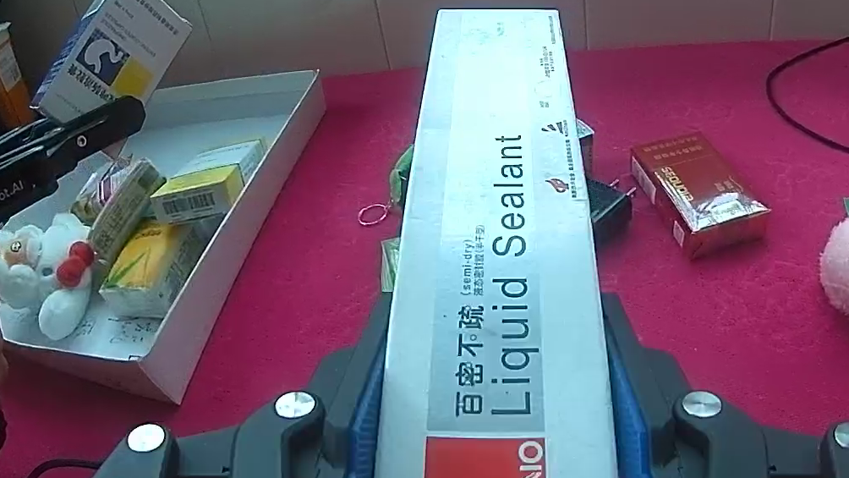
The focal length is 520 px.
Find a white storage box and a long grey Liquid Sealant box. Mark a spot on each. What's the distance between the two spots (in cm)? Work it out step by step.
White storage box: at (149, 358), depth ≈ 20.0 cm
Long grey Liquid Sealant box: at (496, 453), depth ≈ 7.9 cm
Offset in the image plane ≈ 17.5 cm
Depth offset = 20.0 - 7.9 = 12.1 cm
Straight-line distance = √(offset in the image plane² + depth offset²) = √(17.5² + 12.1²) = 21.3 cm
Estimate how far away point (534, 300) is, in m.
0.101
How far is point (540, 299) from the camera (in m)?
0.101
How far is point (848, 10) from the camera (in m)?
0.452
